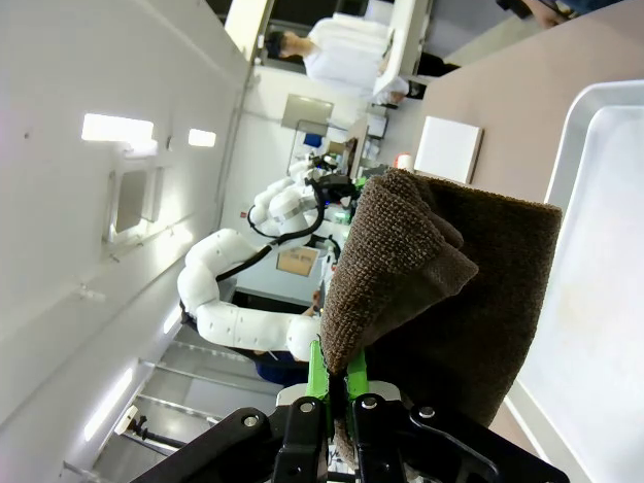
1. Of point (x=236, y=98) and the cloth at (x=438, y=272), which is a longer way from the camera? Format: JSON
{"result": "point (x=236, y=98)"}
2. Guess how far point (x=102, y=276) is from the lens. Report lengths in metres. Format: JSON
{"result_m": 2.66}
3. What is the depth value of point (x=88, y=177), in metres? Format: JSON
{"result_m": 2.24}
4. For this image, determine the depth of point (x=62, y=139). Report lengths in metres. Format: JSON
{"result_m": 1.83}
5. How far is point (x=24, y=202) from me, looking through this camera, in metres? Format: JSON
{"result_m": 1.59}
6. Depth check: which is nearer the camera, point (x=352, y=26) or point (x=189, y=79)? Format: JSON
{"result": "point (x=352, y=26)"}
